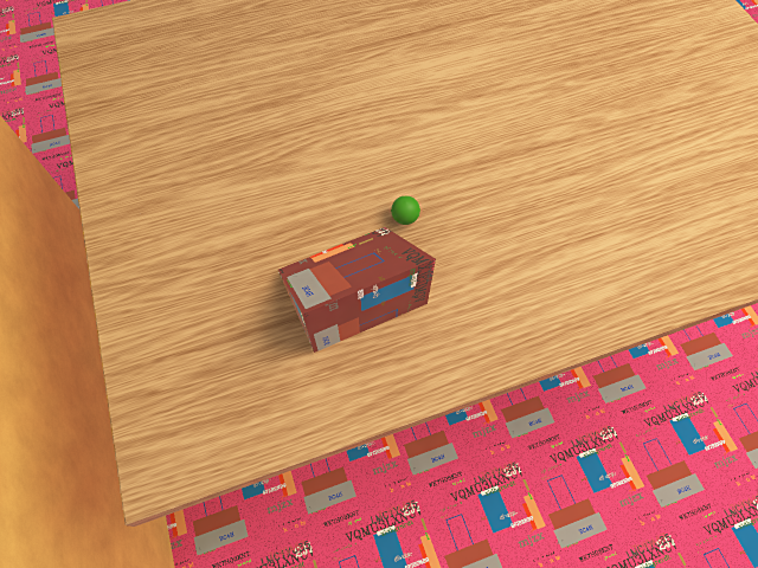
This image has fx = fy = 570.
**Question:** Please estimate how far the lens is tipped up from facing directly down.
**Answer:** 26°

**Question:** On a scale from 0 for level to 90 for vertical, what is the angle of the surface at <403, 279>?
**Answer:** 89°

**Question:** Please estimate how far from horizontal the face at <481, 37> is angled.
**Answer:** 0°

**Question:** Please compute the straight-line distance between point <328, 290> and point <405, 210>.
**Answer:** 18.4 cm

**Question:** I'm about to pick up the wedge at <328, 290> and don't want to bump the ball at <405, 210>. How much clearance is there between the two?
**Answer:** 1.5 cm

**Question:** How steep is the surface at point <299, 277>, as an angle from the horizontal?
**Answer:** 43°

